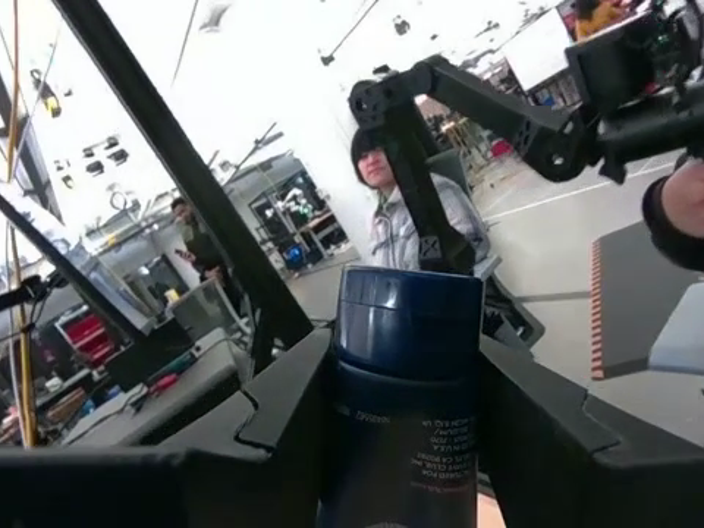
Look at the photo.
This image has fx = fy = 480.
Q: Which sits further from the lens, the dark blue tube located at <407, 365> or the surface at <313, 175>? Tell me briefly.
A: That's the surface at <313, 175>.
Q: Determine whether the surface at <153, 251> is positioned farther from the camera than the surface at <182, 188>. (Y/N)
A: Y
Q: Seen from the camera, which is farther off, the surface at <319, 34> or the surface at <113, 420>? Tell me briefly.
A: The surface at <319, 34> is more distant.
